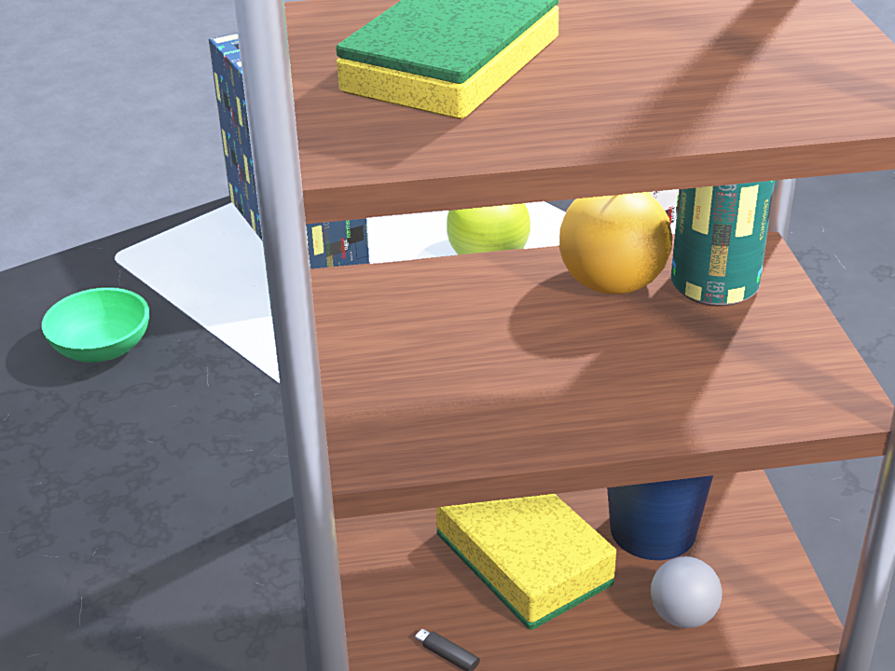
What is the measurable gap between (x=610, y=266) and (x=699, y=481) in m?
0.154

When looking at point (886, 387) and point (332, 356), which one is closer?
point (332, 356)

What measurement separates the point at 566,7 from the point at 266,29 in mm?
252

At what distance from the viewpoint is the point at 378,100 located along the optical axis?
627 millimetres

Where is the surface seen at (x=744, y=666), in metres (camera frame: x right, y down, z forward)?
(0.177, 0.197, 0.792)

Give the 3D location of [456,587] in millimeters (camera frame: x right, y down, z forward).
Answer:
(6, 160, 847)

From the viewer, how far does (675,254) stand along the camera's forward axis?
2.590 feet

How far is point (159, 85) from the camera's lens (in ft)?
10.491

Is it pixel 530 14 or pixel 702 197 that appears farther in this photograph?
pixel 702 197

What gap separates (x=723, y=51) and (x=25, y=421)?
615 mm

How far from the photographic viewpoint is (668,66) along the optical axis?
65.1 cm

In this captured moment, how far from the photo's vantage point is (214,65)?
3.888ft

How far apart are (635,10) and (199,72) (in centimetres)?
268.2

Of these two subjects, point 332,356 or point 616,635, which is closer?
point 332,356

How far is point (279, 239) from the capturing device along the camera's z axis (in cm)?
56.2

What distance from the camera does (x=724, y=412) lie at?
710 millimetres

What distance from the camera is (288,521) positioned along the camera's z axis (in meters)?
0.923
